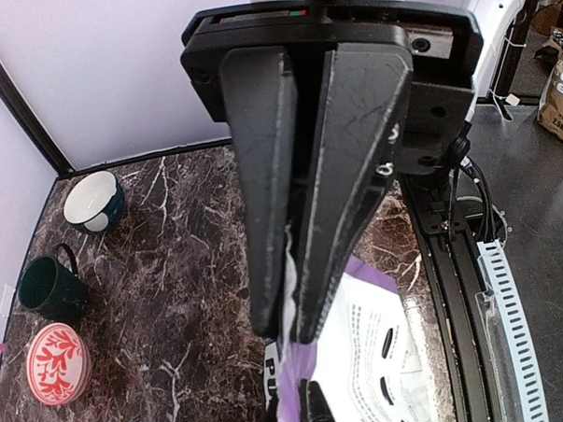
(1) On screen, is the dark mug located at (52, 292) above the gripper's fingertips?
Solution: yes
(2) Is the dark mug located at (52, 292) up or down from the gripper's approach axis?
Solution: down
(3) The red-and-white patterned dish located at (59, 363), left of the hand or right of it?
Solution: left
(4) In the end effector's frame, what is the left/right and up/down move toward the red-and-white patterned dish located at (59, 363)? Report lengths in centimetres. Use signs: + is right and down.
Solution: -33.8, 23.7
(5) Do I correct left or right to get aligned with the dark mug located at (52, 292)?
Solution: left
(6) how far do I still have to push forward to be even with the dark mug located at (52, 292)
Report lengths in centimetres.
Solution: 21.1
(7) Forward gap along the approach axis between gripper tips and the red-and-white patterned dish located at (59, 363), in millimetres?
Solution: 173
